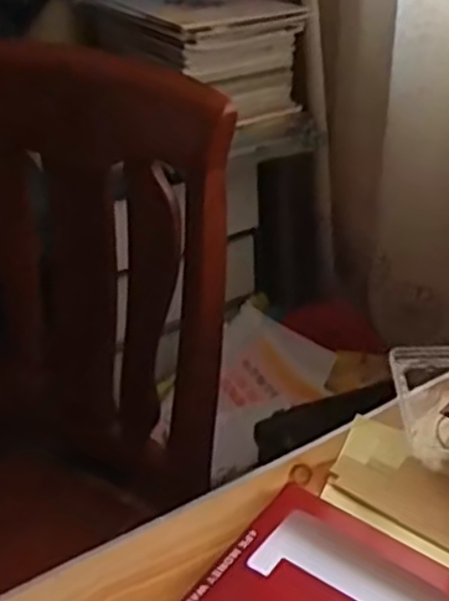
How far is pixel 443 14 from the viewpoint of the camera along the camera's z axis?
40.19 inches

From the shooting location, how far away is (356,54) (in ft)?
3.900

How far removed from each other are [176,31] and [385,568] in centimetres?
77.6

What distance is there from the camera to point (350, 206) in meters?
1.352

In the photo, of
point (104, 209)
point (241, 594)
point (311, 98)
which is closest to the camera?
point (241, 594)

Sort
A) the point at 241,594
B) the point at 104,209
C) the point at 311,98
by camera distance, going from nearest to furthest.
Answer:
the point at 241,594 < the point at 104,209 < the point at 311,98

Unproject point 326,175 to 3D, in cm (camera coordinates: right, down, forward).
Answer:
(17.6, -21.1, 132.6)

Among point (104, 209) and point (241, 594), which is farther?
point (104, 209)

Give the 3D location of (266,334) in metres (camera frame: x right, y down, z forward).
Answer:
(0.076, 0.060, 1.386)

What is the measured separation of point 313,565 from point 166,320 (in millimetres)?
431

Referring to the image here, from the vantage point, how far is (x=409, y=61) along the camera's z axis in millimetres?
1081

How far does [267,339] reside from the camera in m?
1.384

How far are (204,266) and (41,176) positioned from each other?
268 mm

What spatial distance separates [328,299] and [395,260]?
161mm

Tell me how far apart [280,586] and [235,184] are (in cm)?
80.5

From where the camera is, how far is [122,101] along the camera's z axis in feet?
2.771

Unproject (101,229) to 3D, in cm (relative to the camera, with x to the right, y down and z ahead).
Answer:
(-14.2, -8.3, 93.1)

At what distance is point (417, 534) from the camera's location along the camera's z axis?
0.556 metres

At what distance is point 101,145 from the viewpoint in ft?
2.884

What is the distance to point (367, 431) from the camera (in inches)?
24.76

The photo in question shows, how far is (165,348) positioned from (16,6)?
1.999 feet
